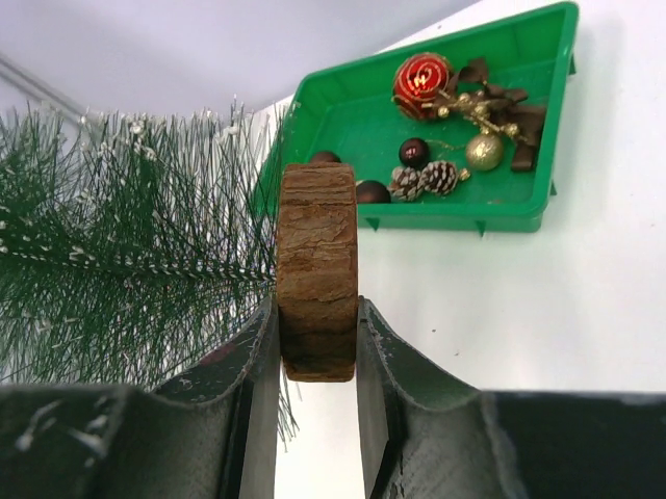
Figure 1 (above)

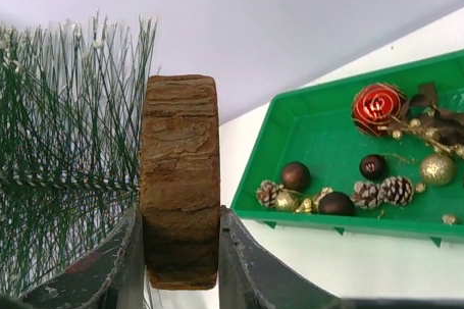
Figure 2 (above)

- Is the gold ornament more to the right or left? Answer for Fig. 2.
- Right
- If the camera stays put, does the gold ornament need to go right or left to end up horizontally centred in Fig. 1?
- Left
